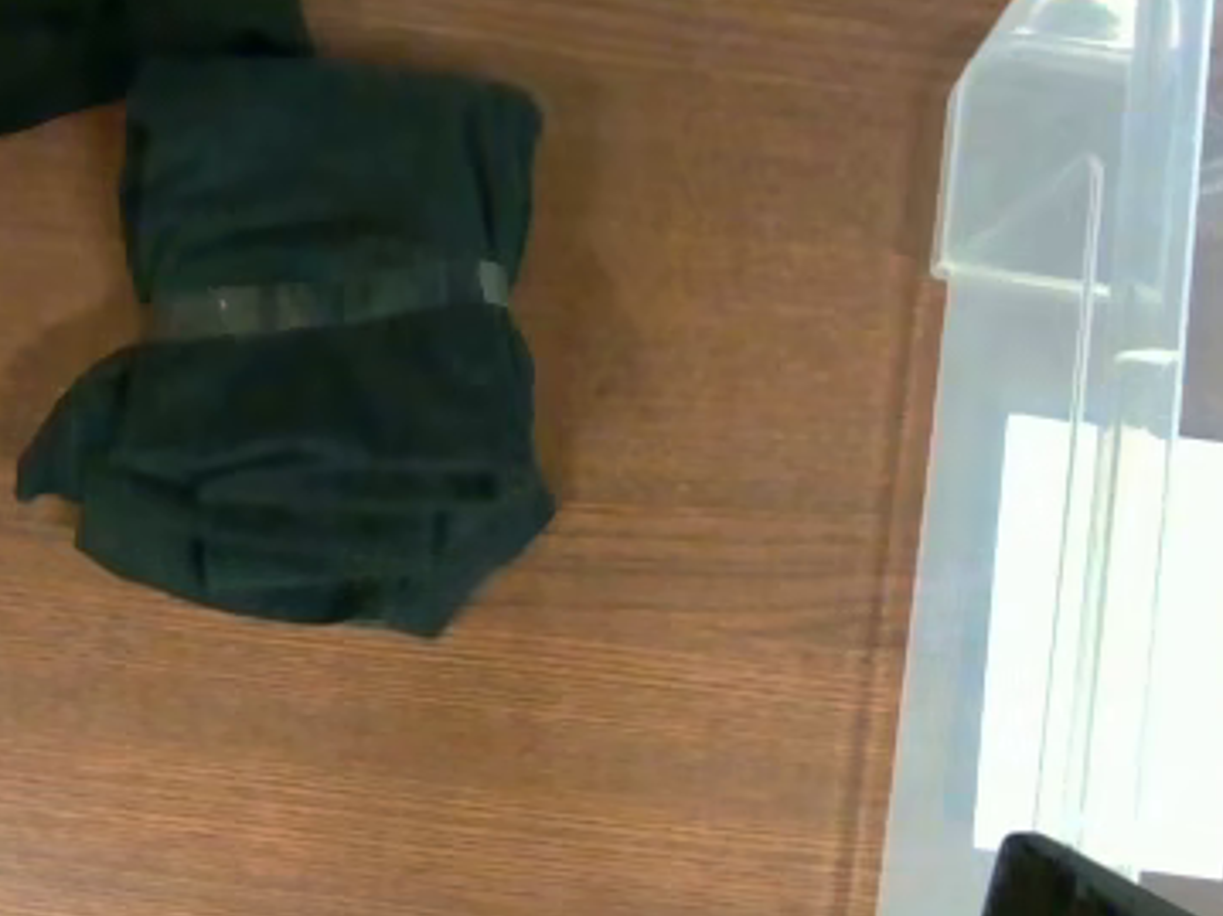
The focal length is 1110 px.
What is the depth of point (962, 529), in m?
0.320
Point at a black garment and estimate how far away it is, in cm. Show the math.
Pixel: (291, 454)
Opposite edges: (270, 618), (339, 67)
Size in the image = √((339 - 270)² + (618 - 67)²) = 555 px
True size ≈ 15.2 cm
Distance from the camera = focal length · true size / size in the image = 1110 · 15.2 / 555 = 30.4 cm
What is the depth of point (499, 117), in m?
0.303
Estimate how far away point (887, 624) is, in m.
0.323
